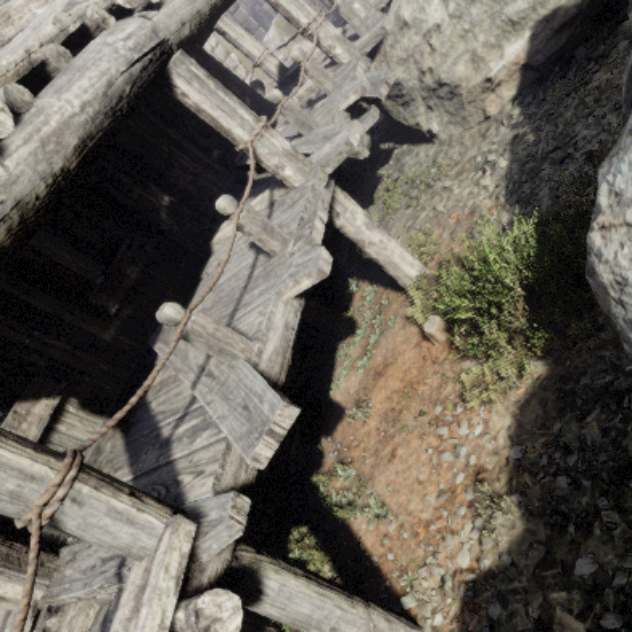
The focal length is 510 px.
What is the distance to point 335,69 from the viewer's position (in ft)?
32.2

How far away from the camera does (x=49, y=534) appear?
4.92 meters

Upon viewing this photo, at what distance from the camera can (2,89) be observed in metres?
4.64

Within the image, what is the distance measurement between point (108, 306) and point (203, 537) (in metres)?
3.88

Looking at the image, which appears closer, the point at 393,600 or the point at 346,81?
the point at 393,600

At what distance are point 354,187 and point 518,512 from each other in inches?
322

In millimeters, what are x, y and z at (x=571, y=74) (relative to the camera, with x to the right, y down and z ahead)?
(3613, -3335, 7226)

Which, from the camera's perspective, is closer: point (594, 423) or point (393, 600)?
point (594, 423)

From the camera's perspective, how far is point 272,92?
288 inches

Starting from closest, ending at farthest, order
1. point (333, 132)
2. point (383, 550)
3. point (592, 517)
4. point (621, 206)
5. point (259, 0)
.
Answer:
point (621, 206) → point (592, 517) → point (383, 550) → point (333, 132) → point (259, 0)

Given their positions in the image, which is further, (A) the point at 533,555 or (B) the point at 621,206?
(A) the point at 533,555

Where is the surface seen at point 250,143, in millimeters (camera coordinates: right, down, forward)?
(-679, -1883, 6244)

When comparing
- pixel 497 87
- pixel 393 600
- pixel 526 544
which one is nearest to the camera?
pixel 526 544

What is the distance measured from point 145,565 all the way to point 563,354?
3947mm

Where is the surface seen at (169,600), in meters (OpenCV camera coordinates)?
(-0.84, 1.67, 2.97)

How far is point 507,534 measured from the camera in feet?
13.4

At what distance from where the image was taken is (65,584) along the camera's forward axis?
4.24 meters

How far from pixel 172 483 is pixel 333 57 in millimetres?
8136

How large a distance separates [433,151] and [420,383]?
16.5 ft

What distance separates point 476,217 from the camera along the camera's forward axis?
7.16 meters

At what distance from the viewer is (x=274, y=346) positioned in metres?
4.60

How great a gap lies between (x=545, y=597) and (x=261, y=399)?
8.68ft

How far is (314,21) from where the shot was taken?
9.34 metres
